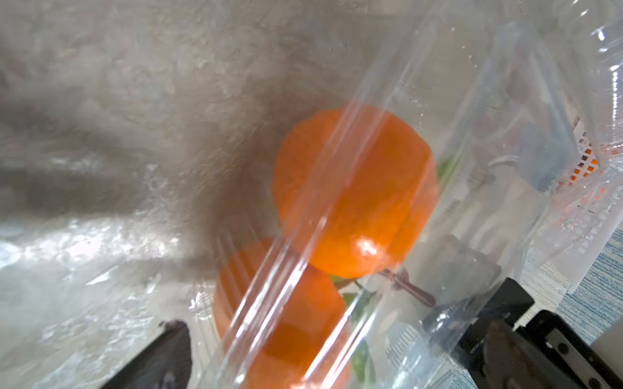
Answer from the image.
**Question:** What distance separates pixel 23,298 from the camera?
**Answer:** ~0.106 meters

**Question:** Any idea how far pixel 125,19 is from pixel 10,252?
**Answer:** ~0.071 meters

**Question:** How far away does pixel 293,57 sit from the point where this was shot?
**Answer:** ~0.113 meters

**Question:** camera to pixel 125,19 distance pls
**Answer:** ~0.081 meters

**Question:** Please determine whether pixel 10,252 is closer to the camera than pixel 558,215. Reply YES or NO.
**Answer:** YES

**Question:** Estimate the camera's range to pixel 488,366.
**Answer:** ~0.098 meters

**Question:** Distance of pixel 61,305 from the lens?
**Answer:** ~0.114 meters

